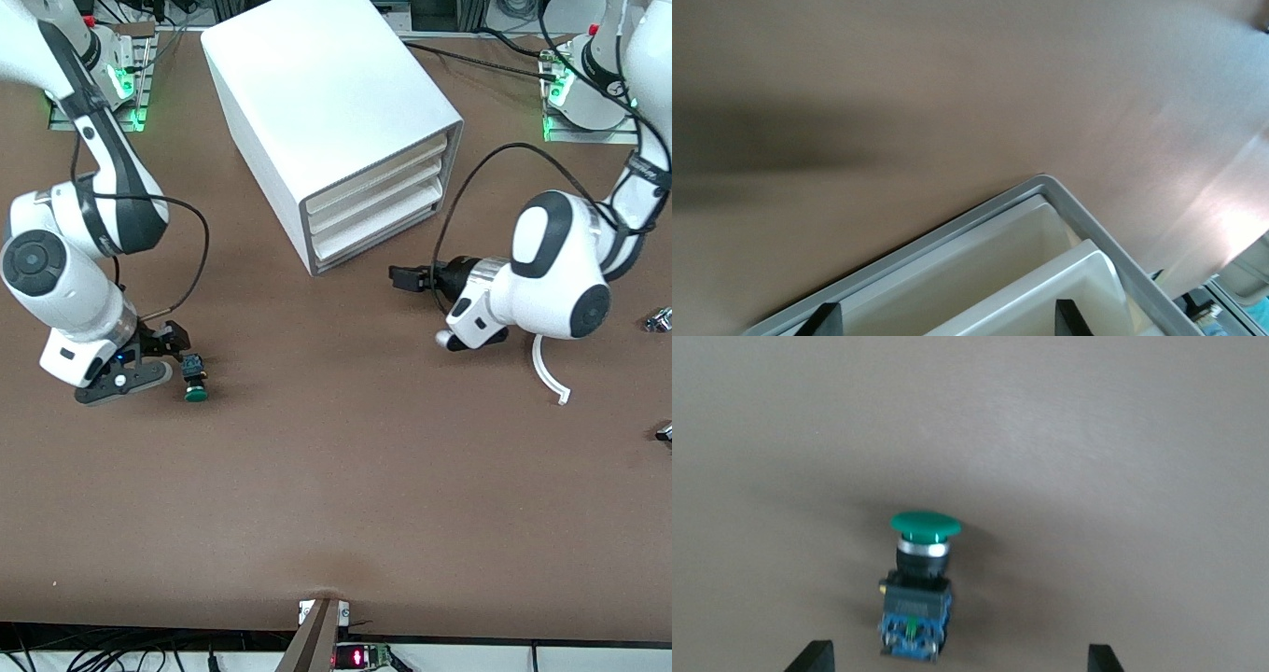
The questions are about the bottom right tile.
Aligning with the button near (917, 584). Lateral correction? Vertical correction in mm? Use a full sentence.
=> The gripper is lined up with the button near (917, 584) once it moves 30 mm to the left and 3 mm up.
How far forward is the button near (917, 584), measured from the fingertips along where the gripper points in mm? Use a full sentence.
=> The forward distance from the fingertips along the approach axis to the button near (917, 584) is 74 mm.
